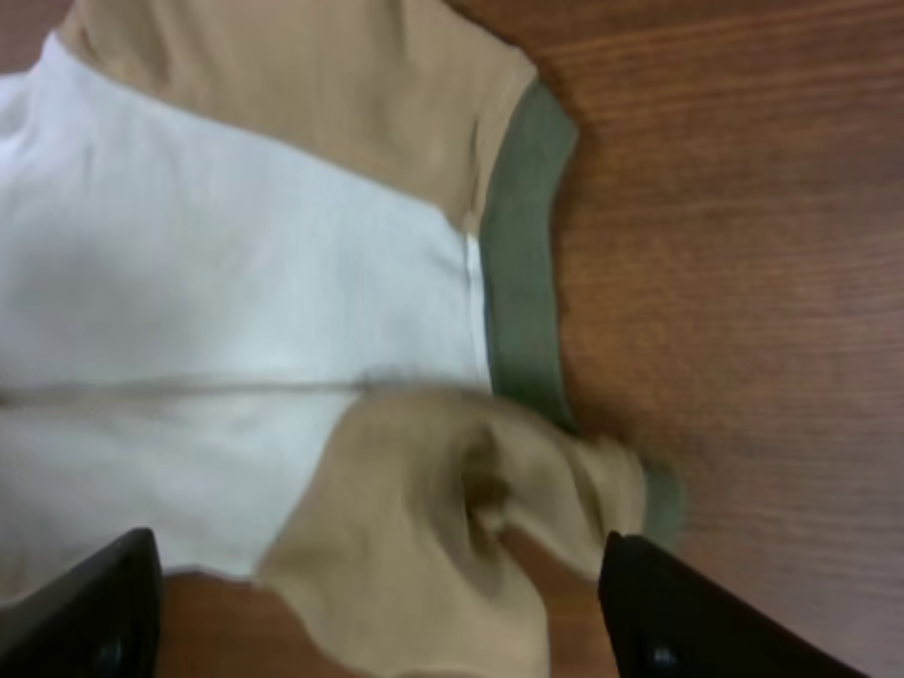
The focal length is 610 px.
am I lined up on the tan cloth near (449, 468) to within 2 in
Write 1 for yes and 0 for no.
1

